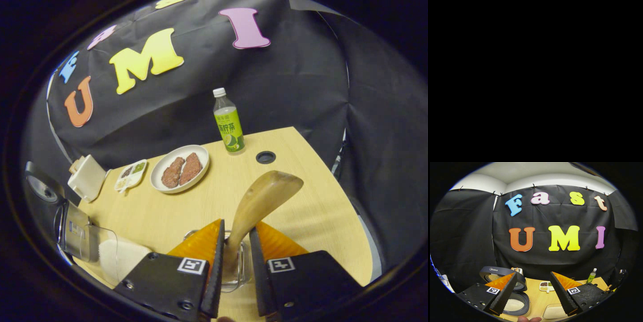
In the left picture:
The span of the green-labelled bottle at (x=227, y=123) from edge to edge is 0.060 metres.
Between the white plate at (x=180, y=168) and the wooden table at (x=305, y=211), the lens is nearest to the wooden table.
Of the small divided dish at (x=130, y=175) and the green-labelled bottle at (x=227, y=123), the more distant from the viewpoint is the small divided dish.
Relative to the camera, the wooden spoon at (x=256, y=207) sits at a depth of 0.096 metres.
